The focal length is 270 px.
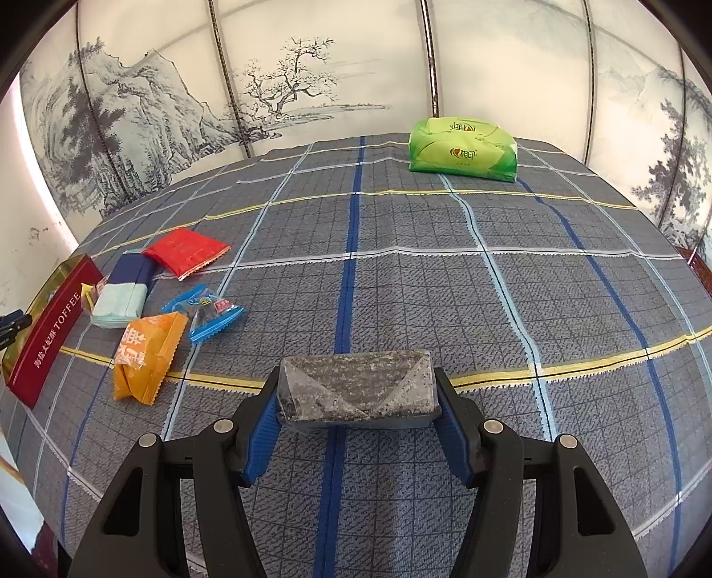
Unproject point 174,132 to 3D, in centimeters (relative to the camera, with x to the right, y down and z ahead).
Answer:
(-51.5, -47.7, 53.5)

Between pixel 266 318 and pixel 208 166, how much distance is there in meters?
0.71

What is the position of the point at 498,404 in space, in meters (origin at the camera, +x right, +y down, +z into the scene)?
(0.068, 0.050, 0.113)

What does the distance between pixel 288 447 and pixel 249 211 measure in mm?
268

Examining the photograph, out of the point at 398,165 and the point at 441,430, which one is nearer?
the point at 441,430

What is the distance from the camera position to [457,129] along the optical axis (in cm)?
27.3

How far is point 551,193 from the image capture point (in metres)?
0.25

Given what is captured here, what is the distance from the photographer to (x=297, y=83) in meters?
0.49

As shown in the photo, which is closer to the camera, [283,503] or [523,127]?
[283,503]

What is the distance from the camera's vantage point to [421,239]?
0.21 metres

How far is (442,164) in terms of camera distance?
284mm

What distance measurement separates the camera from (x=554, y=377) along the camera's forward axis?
114 millimetres

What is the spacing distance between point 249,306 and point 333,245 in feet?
0.27

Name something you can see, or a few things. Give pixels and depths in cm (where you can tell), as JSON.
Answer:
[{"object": "blue-ended clear candy", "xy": [205, 313]}, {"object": "green tissue pack", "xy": [463, 148], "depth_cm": 26.4}, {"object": "red packet", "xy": [187, 250], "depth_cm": 23.0}, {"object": "orange packet", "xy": [145, 355], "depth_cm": 12.9}, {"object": "checked tablecloth", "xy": [445, 289], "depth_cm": 16.9}, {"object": "grey speckled block snack", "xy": [356, 382], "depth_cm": 9.9}]

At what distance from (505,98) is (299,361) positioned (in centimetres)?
73.4

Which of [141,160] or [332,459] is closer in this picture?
[332,459]

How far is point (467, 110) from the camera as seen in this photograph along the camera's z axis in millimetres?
498

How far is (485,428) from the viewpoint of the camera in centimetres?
7.1
